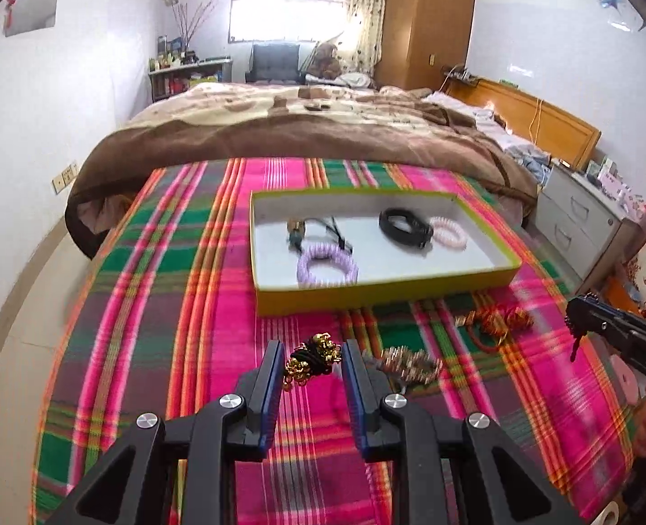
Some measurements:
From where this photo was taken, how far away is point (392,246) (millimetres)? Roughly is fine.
Around 295 mm.
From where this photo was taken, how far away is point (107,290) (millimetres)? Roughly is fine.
Around 204 mm.
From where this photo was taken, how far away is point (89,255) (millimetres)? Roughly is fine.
Around 745 mm.
